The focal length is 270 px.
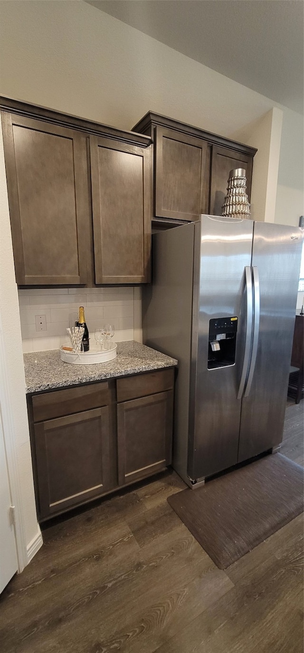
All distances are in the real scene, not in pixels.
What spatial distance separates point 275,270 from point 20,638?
228 centimetres

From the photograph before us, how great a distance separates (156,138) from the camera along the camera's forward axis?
1799 millimetres

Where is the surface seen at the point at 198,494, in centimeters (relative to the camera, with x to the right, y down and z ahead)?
(32, 115, 183)

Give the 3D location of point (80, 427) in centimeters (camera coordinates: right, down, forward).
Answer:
(-41, 58, 154)

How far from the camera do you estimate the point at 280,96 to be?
2539 millimetres

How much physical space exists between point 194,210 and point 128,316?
3.23 ft

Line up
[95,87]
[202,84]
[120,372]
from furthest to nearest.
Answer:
[202,84], [95,87], [120,372]

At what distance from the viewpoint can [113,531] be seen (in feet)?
5.12

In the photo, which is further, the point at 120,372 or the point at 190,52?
the point at 190,52

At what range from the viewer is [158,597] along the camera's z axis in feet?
4.09

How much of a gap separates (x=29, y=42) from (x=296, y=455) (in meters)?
3.49

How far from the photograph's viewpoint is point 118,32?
1862mm

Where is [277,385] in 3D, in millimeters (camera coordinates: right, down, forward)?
(984, 463, 2100)

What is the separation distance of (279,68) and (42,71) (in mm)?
1906

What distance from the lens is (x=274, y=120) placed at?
2350mm

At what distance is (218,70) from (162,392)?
2679 millimetres

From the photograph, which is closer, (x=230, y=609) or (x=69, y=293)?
(x=230, y=609)

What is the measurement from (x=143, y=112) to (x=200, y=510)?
288cm

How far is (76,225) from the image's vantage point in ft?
5.26

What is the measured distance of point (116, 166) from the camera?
167 centimetres

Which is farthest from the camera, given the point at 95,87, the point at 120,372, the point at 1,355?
the point at 95,87

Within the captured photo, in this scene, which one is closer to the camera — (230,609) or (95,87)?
(230,609)

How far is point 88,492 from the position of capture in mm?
1647
